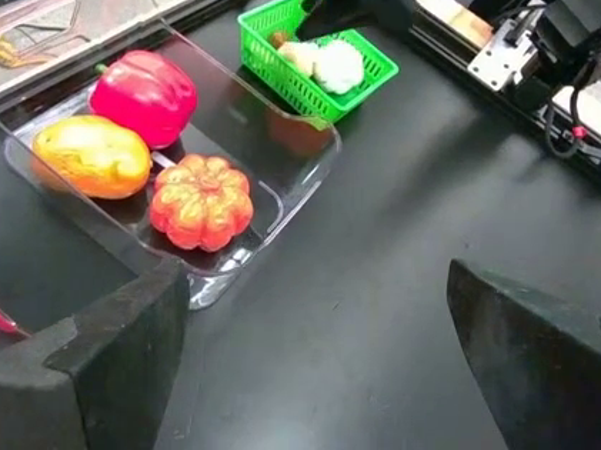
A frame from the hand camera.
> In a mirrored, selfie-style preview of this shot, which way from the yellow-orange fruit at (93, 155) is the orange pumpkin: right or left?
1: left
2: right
1: left
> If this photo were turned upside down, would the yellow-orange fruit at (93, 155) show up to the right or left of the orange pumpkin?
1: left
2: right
2: right
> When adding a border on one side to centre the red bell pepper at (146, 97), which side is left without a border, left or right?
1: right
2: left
1: right
